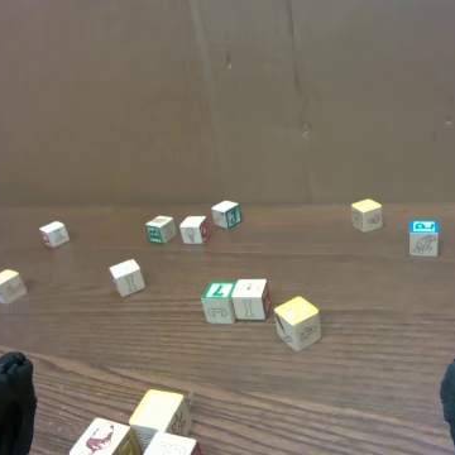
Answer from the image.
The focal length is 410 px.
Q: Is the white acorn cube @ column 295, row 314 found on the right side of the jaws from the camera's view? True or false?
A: True
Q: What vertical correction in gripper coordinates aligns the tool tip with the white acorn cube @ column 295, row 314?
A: 146 millimetres down
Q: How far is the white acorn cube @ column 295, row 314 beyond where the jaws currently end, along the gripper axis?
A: Around 220 millimetres
